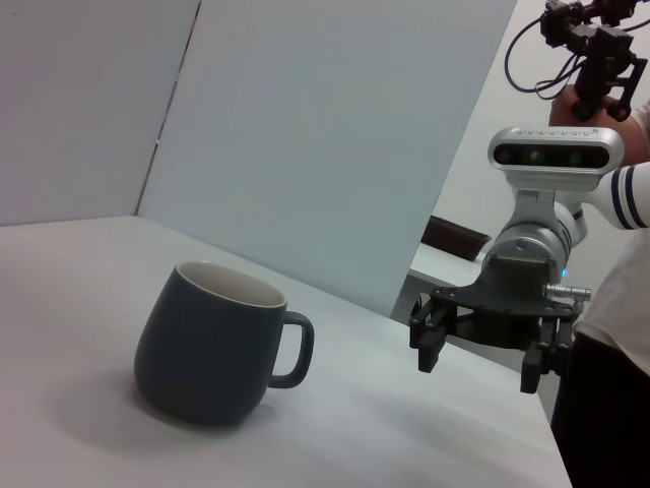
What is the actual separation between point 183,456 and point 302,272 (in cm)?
51.4

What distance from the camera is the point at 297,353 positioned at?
1.935 feet

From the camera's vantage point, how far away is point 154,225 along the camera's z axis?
887 mm

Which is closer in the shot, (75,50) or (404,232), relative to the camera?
(75,50)

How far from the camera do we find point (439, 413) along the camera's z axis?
0.569 meters

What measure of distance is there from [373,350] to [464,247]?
167.8cm

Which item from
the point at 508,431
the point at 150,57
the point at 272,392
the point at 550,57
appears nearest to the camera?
the point at 272,392

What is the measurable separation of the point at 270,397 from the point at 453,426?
0.178 meters

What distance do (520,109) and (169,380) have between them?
2164 millimetres

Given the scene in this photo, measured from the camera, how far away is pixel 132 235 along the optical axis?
0.792 meters

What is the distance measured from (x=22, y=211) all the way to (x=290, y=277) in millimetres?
352

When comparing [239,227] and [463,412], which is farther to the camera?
[239,227]

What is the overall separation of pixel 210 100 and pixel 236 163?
9.2 centimetres

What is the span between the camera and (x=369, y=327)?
764 mm

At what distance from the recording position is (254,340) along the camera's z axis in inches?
15.58

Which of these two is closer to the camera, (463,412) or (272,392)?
(272,392)

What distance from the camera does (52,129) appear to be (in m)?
0.655

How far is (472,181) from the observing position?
2.370 metres

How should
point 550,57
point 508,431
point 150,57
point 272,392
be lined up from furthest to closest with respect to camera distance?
point 550,57, point 150,57, point 508,431, point 272,392

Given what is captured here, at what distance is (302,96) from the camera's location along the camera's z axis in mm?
829

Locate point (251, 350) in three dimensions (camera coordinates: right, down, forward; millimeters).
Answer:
(-43, 67, 397)

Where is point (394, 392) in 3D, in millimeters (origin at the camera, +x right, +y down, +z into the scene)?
(71, 137, 578)

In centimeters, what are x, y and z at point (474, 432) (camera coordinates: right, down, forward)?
(13.9, 16.6, 55.4)
